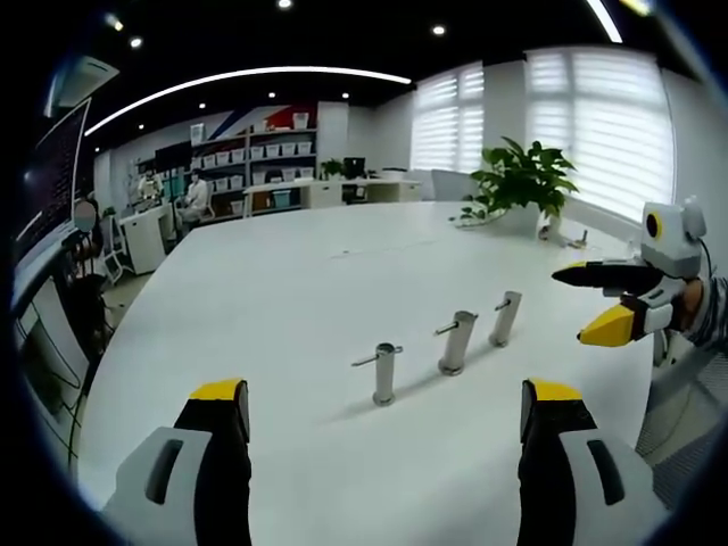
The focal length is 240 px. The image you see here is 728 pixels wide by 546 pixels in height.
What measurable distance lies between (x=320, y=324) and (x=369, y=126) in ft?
19.688

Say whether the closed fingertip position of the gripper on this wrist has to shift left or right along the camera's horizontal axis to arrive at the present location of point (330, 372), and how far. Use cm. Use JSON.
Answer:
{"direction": "left", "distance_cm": 5.0}

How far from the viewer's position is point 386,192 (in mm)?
3416

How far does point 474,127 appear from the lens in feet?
8.784

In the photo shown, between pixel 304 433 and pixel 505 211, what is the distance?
85.3 cm

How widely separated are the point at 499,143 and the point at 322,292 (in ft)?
10.057

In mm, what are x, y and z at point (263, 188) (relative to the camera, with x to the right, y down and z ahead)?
(-1551, -1215, 2829)

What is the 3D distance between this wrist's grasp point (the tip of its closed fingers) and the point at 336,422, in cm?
8.9

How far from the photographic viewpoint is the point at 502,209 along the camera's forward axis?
29.98 inches

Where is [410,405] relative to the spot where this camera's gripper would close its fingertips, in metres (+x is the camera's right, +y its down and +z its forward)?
(0.024, 0.051, 0.071)

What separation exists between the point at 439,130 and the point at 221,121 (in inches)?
179.18

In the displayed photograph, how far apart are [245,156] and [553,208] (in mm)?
5191

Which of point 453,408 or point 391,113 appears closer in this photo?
point 453,408

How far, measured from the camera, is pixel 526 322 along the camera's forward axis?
0.293m

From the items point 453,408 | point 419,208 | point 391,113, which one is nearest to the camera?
point 453,408

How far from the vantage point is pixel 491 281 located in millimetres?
408

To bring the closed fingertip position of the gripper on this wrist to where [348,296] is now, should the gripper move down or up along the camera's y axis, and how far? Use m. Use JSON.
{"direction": "up", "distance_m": 0.032}

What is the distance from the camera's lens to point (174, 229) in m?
2.538

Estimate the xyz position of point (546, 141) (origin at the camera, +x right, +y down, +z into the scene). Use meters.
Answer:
(1.794, -1.460, 1.796)

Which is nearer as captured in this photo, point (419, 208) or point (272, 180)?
point (419, 208)

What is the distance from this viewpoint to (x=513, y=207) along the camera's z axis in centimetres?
74.7

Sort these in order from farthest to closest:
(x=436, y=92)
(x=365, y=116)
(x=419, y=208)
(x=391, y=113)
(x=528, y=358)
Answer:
(x=365, y=116) > (x=391, y=113) > (x=436, y=92) > (x=419, y=208) > (x=528, y=358)

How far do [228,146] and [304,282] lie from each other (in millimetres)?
5315

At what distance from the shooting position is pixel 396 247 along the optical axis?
558 millimetres

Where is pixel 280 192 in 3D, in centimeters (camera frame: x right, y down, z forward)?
(-199.4, -174.2, 441.0)

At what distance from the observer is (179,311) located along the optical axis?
0.284 meters

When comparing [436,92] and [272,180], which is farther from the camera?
[272,180]
